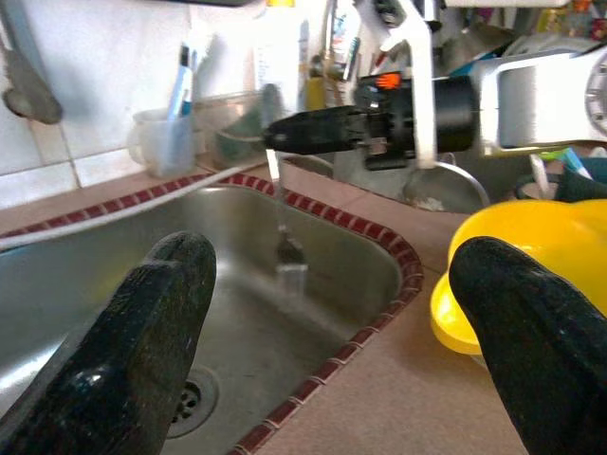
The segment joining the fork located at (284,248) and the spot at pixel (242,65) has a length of 305 millimetres.
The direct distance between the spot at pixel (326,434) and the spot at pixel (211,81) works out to 511 millimetres.
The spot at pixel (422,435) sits 203 millimetres from the camera.
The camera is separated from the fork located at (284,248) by 495 millimetres.
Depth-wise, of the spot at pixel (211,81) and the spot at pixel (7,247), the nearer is the spot at pixel (7,247).
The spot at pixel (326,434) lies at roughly 202 millimetres from the camera.
